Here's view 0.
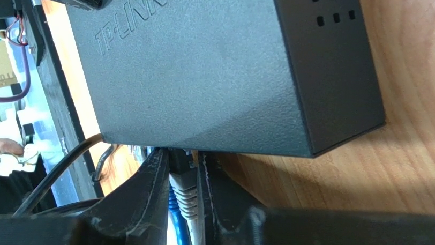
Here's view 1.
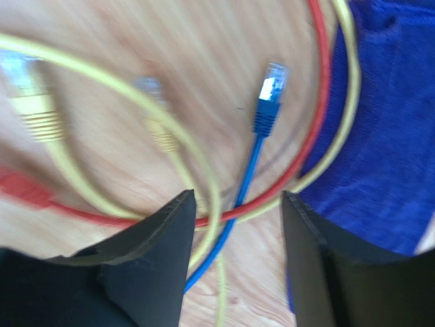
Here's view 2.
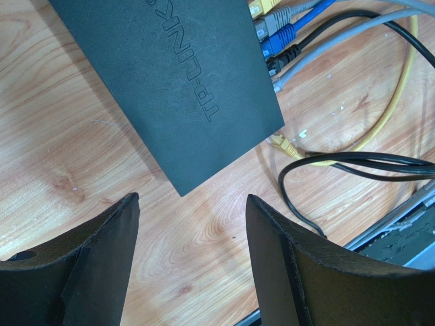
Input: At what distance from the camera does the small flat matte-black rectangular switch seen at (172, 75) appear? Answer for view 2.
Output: The camera sees the small flat matte-black rectangular switch seen at (172, 75) at a depth of 7.0 inches.
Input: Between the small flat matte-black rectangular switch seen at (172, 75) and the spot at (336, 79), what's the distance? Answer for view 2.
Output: The segment joining the small flat matte-black rectangular switch seen at (172, 75) and the spot at (336, 79) has a length of 6.7 inches.
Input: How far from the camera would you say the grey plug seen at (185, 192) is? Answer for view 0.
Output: The scene depth at the grey plug seen at (185, 192) is 5.4 inches.
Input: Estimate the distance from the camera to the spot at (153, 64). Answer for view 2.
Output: The depth of the spot at (153, 64) is 6.7 inches.
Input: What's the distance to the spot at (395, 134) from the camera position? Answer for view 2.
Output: The image puts the spot at (395, 134) at a depth of 14.1 inches.
